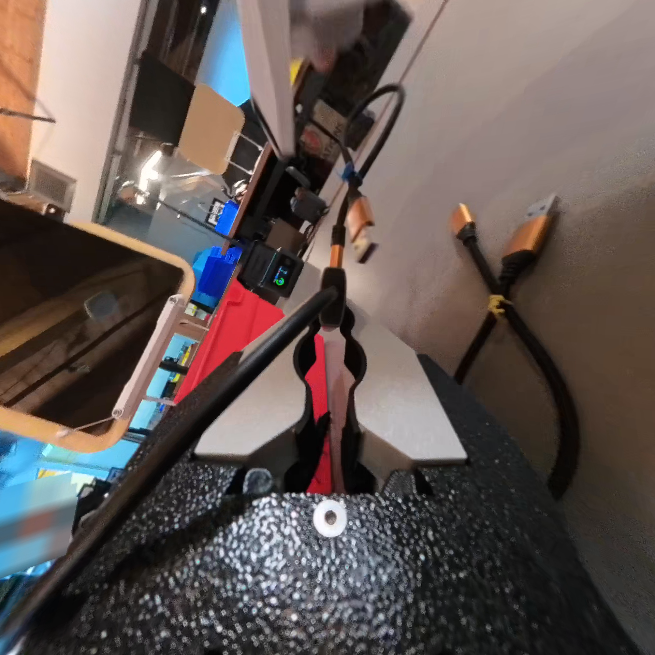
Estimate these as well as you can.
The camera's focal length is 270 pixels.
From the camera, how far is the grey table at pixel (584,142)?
about 12.3 cm
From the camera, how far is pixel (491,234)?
about 14.8 cm
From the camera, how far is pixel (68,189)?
about 315.6 cm
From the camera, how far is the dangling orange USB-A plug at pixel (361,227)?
about 12.6 cm
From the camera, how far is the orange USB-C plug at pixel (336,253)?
about 13.5 cm
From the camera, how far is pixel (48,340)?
about 42.8 cm
